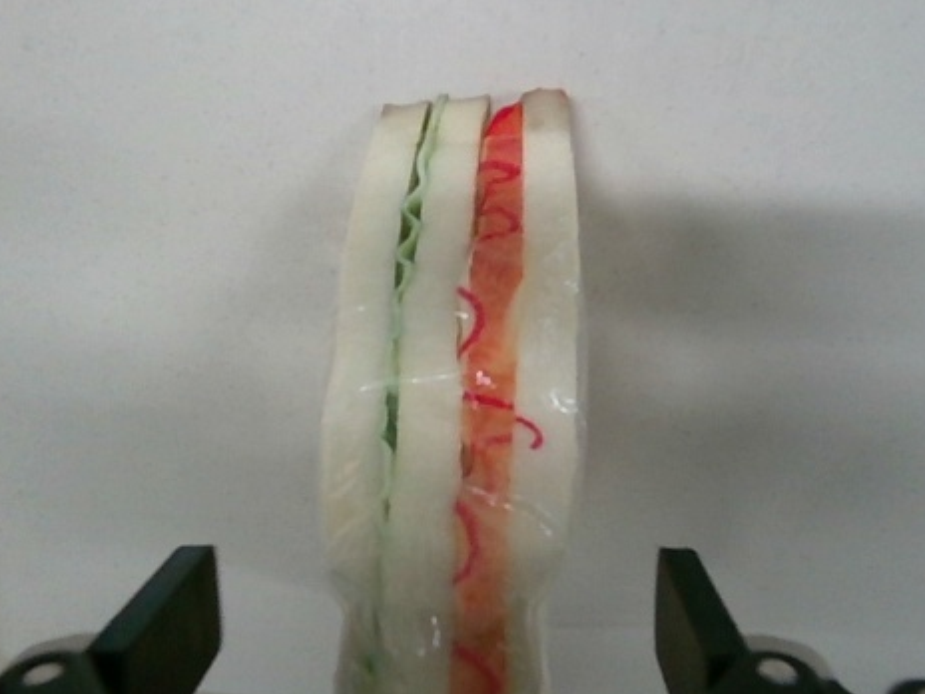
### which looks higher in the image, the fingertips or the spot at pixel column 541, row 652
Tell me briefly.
The fingertips are higher in the image.

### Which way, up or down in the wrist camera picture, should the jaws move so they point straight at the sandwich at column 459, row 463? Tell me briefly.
Up, in its own frame.

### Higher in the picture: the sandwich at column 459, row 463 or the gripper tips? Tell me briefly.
In the picture, the sandwich at column 459, row 463 appears higher than the gripper tips.

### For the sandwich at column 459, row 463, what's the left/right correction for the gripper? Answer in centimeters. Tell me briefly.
For the sandwich at column 459, row 463: 0.5 centimetres to the right.

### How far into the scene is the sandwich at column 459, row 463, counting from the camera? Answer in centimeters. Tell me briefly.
The camera is 13.0 centimetres from the sandwich at column 459, row 463.

